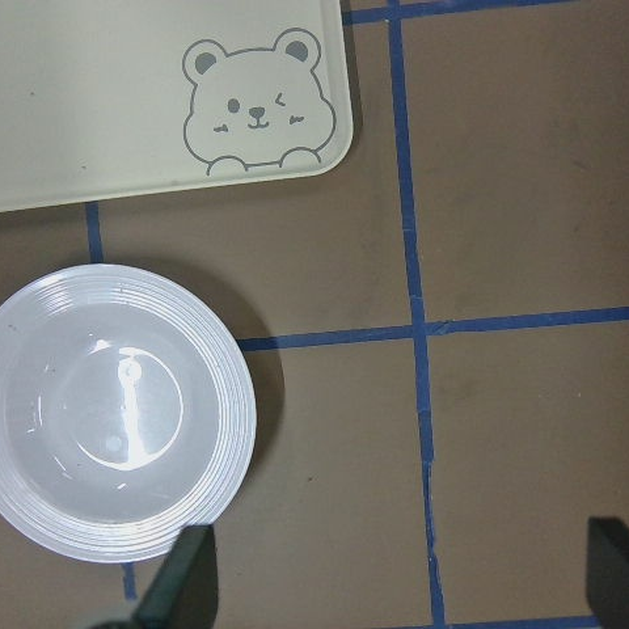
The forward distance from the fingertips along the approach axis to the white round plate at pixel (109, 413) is 0.317 metres.
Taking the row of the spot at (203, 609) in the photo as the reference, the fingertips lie above it.
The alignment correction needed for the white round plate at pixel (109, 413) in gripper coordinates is 0.205 metres left and 0.056 metres down.
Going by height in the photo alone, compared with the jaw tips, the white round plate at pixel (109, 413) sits higher.
